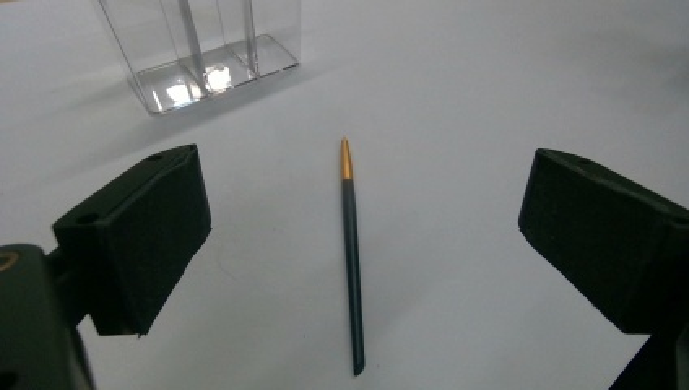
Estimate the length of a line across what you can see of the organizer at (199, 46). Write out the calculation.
True size ~ 12.7 cm
Edge pixels: (122, 56), (298, 56)
Apparent size = 298 - 122 = 176 px
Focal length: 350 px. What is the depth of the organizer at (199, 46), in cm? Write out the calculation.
Depth = focal length * true size / apparent size = 350 * 12.7 / 176 = 25.3 cm
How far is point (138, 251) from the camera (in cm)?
6.8
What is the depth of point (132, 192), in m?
0.070
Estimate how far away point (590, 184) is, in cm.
7.1
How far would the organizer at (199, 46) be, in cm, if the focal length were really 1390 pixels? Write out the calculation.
Depth = focal length * true size / apparent size = 1390 * 12.7 / 176 = 100.3 cm
